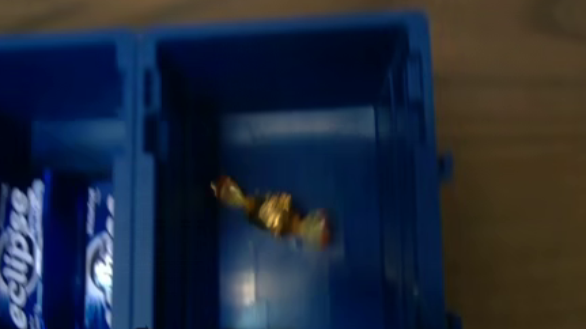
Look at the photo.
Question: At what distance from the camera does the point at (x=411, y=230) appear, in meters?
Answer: 0.145

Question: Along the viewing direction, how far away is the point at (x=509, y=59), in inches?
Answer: 9.3

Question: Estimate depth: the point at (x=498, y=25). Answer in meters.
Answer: 0.240

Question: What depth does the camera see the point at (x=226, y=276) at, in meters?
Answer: 0.215

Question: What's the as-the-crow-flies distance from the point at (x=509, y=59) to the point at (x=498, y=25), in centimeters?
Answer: 2.0

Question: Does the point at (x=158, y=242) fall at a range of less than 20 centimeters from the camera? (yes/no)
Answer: yes

